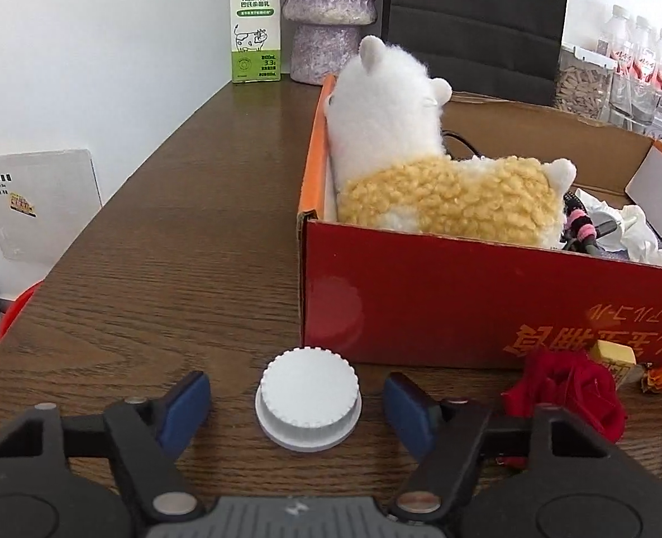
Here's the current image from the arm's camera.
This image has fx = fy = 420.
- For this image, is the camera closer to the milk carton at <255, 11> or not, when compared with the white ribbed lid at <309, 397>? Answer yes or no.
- No.
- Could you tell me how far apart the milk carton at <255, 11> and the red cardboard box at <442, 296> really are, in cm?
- It's about 53.7 cm.
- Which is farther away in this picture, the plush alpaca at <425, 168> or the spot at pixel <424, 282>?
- Farther: the plush alpaca at <425, 168>
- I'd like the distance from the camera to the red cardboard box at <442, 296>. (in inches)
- The camera is 5.7 in from the red cardboard box at <442, 296>.
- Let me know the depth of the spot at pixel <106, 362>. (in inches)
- I'd say 6.6 in.
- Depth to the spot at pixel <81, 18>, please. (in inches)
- About 22.5 in from the camera.
